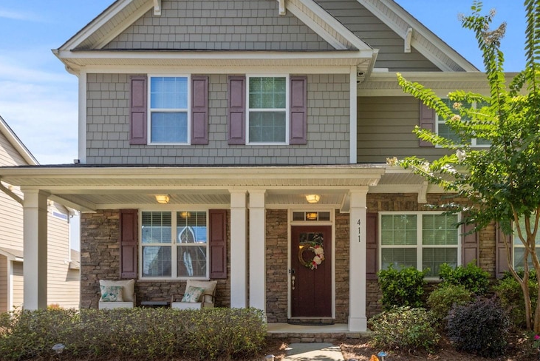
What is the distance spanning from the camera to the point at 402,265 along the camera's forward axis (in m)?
11.5

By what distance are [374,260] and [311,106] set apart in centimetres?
349

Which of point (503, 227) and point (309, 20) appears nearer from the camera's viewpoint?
point (503, 227)

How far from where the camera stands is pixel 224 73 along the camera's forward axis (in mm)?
10535

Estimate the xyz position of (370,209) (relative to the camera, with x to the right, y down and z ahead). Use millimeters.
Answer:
(2107, 609, 11694)

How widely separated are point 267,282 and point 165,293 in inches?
85.2

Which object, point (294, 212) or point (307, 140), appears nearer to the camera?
point (307, 140)

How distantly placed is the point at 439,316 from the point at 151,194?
18.6 feet

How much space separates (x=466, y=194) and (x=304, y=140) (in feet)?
10.6

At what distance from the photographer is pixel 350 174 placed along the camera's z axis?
30.7ft

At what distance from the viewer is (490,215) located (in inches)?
308

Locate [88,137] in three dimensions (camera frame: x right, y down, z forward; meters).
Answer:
(-3.38, -0.79, 10.55)

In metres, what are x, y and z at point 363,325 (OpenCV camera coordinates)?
(1.62, 2.48, 9.64)

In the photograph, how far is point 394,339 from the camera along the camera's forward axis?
8374 millimetres

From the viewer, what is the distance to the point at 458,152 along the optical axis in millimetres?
8073

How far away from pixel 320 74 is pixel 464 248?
15.2 feet

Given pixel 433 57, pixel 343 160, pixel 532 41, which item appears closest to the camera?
pixel 532 41

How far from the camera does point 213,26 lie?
1074cm

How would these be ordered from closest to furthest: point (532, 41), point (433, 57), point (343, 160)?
point (532, 41), point (343, 160), point (433, 57)

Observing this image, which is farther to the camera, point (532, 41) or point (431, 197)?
point (431, 197)

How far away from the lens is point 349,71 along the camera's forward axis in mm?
10427

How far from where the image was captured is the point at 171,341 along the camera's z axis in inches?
333

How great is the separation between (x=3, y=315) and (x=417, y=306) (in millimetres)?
7172
